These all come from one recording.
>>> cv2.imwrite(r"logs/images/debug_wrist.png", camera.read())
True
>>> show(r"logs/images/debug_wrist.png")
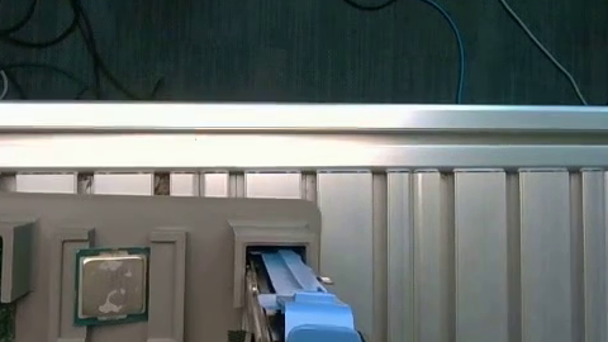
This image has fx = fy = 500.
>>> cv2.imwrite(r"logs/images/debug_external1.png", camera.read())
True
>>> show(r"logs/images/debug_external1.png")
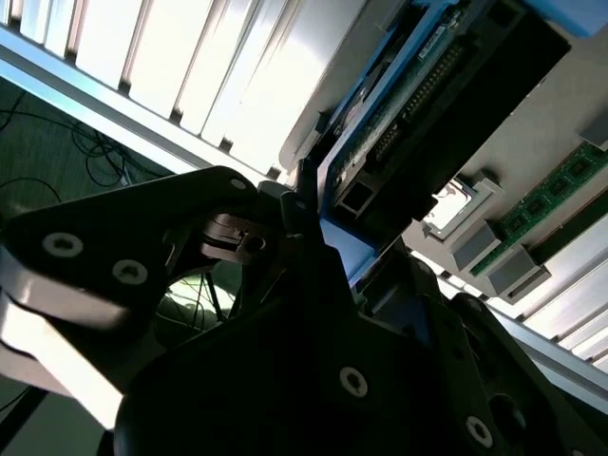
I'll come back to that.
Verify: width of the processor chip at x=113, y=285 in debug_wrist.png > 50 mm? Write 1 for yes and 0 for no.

0

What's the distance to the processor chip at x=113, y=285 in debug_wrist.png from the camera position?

249 mm

